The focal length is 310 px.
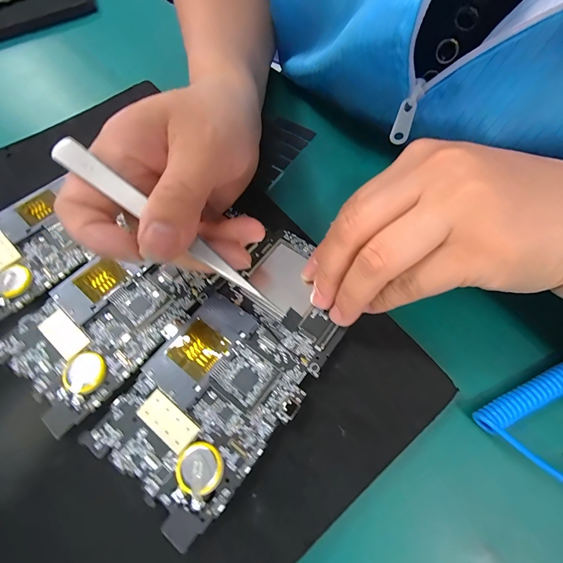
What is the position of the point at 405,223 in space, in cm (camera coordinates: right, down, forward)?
(5.1, -2.4, 12.5)

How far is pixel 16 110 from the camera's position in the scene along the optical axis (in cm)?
37.4

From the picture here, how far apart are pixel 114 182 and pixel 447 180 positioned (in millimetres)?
142

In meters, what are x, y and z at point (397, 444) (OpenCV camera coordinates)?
(0.058, 0.081, 0.152)

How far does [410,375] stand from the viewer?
0.534 feet

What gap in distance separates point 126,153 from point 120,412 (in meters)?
0.12

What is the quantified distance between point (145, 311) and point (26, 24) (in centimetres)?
40.4

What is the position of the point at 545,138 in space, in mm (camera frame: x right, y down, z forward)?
(127, -69, 147)

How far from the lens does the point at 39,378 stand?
6.20 inches

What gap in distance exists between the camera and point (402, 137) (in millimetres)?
194

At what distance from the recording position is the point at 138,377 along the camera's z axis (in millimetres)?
160

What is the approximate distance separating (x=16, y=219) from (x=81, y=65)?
29.3 centimetres

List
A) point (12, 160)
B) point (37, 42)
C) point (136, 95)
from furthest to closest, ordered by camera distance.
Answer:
point (37, 42), point (136, 95), point (12, 160)

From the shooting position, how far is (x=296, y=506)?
141 millimetres

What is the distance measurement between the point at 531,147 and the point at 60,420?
267 mm

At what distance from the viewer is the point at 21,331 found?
170 millimetres

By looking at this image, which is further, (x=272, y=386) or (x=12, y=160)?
(x=12, y=160)

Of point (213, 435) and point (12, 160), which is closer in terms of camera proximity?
point (213, 435)

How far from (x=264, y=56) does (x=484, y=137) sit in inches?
6.79

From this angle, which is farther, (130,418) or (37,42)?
(37,42)

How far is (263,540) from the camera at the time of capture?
5.31 inches

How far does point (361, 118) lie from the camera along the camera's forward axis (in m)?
0.23

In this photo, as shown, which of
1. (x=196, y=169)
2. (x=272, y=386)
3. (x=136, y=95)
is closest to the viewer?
(x=196, y=169)
